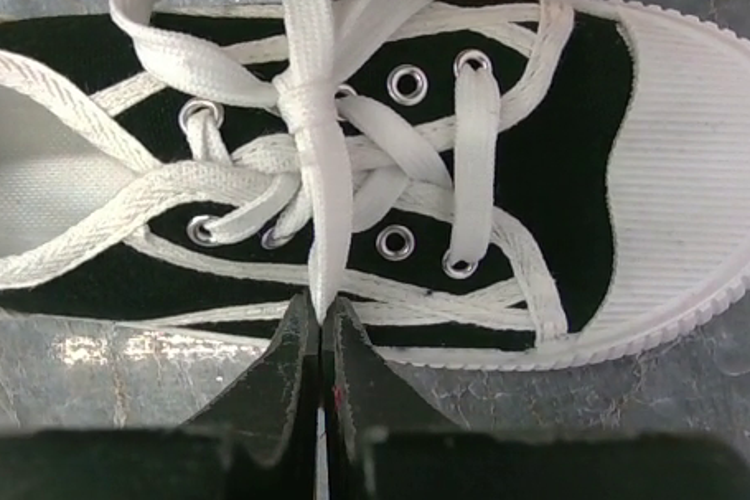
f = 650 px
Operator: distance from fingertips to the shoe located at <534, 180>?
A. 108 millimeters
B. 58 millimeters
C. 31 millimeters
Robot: B. 58 millimeters
